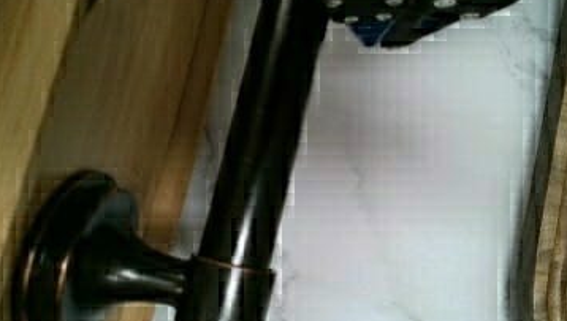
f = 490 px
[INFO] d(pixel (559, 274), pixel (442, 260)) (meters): 0.047
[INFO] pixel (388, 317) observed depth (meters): 0.220
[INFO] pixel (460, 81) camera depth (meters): 0.234
